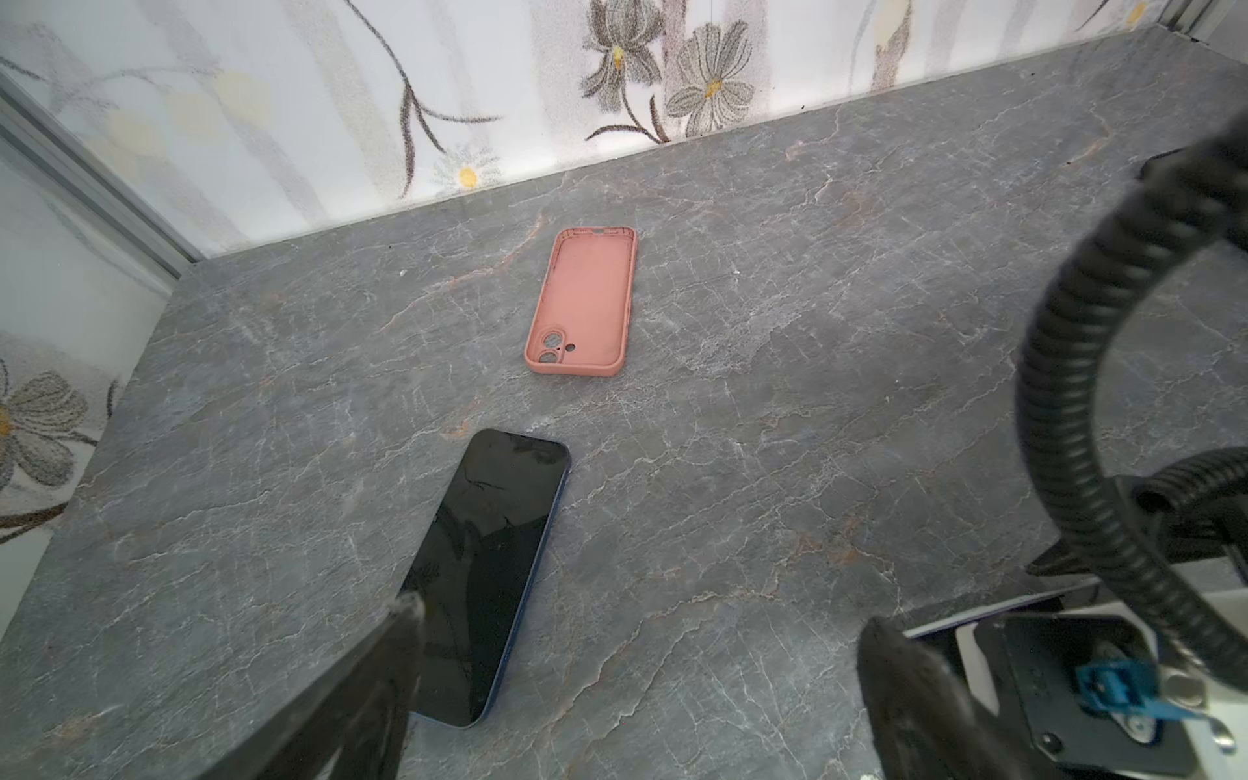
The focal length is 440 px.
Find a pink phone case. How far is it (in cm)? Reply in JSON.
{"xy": [578, 334], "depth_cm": 34.1}
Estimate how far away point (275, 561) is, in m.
0.272
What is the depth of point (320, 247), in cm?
43.6
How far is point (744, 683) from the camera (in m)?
0.215
